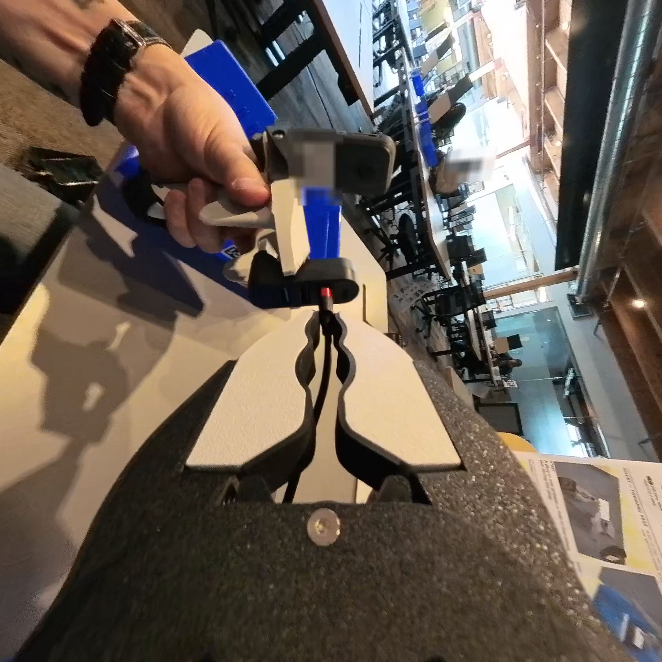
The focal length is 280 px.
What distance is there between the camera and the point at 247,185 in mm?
154

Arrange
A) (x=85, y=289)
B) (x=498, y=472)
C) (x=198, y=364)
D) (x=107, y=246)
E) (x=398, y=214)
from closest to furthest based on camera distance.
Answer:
(x=498, y=472) → (x=85, y=289) → (x=107, y=246) → (x=198, y=364) → (x=398, y=214)

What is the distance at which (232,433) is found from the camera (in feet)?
0.23

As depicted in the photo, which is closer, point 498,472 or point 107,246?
point 498,472

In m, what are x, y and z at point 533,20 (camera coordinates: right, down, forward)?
(3.381, -5.168, 4.628)

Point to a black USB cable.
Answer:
(320, 387)

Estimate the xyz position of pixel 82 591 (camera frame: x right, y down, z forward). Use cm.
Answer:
(-4.1, 4.3, 4.5)

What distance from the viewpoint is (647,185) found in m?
3.65

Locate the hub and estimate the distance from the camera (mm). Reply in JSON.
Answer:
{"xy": [304, 284], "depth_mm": 148}

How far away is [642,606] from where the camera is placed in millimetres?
352

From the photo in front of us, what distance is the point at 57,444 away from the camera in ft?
0.73

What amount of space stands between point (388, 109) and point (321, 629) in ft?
18.48

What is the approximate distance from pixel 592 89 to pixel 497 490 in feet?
18.19

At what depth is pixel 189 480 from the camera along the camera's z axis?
6.1 cm

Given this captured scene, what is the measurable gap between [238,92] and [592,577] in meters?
0.82

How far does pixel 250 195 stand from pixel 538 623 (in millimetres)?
180

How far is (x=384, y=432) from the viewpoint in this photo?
2.79 inches

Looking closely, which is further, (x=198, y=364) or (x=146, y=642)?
(x=198, y=364)

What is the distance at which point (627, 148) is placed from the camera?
3.43 metres
